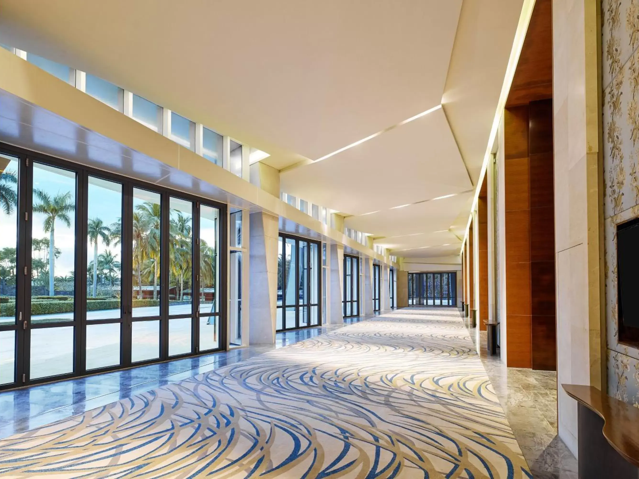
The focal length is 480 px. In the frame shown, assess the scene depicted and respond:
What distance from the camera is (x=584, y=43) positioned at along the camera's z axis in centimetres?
326

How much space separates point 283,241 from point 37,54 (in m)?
9.95

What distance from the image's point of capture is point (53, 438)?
4.13 m

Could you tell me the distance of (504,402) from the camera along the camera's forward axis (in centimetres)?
534

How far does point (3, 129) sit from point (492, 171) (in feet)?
27.8

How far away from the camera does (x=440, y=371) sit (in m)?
7.39

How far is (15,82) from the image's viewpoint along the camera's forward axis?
4.69 m

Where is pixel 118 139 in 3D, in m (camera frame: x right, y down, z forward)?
(-2.57, -1.28, 6.20)

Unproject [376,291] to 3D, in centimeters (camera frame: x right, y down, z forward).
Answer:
(340, 309, 2878)

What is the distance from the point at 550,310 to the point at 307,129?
4.97 metres

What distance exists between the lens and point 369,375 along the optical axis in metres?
7.02

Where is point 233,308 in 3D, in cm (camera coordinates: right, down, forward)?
(-196, 156, 1094)

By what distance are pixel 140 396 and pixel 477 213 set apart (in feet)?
36.5

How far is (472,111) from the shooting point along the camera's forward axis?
829 centimetres

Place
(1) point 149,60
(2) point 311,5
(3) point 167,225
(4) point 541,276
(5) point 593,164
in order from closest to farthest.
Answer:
(5) point 593,164, (2) point 311,5, (1) point 149,60, (4) point 541,276, (3) point 167,225

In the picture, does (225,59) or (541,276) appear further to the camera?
(541,276)

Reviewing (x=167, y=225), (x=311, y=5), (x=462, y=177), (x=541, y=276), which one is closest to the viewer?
(x=311, y=5)

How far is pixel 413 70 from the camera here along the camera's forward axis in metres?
6.52

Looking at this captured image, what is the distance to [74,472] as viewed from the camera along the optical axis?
3.37 m

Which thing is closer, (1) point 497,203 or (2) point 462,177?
(1) point 497,203

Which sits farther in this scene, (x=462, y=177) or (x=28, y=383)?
(x=462, y=177)

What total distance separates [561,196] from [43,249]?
631cm

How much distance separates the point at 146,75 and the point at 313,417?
4.79 metres
